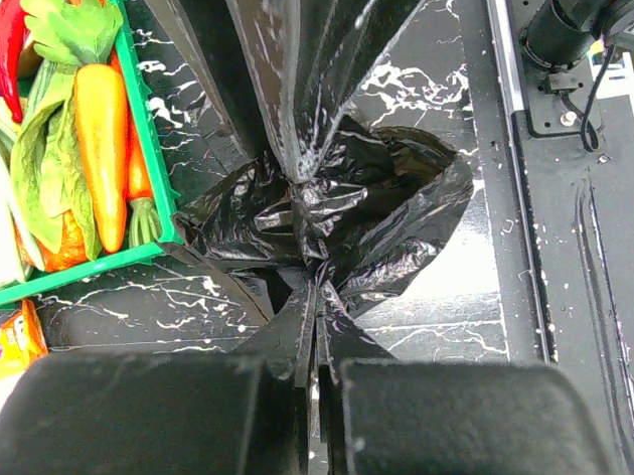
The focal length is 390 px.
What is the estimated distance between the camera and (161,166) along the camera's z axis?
37.9 cm

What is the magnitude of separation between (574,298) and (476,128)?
199mm

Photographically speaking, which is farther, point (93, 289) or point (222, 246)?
point (93, 289)

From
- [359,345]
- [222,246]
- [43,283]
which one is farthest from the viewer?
[43,283]

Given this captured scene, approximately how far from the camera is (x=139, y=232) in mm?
376

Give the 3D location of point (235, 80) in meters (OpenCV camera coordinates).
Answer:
(-0.026, -0.050, 0.125)

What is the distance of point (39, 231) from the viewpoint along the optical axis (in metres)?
0.32

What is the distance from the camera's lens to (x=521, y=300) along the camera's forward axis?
1.262 feet

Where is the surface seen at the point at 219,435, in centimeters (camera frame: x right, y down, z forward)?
(-0.8, 1.7, 3.3)

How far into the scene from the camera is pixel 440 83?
16.64 inches

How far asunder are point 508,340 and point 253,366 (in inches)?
15.83

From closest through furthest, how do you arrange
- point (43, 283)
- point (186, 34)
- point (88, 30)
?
point (186, 34), point (43, 283), point (88, 30)

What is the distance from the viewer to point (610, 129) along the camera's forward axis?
398mm

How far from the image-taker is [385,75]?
16.83 inches

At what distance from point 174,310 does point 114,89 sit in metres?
0.22

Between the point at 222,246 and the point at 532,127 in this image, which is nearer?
the point at 222,246

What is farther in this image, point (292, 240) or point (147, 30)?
point (147, 30)

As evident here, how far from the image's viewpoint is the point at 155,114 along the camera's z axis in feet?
1.43

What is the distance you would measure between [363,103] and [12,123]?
358mm

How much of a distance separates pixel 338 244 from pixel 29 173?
12.95 inches

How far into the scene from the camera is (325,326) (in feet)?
0.32

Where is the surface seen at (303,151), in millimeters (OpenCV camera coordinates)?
(-4, -26, 118)
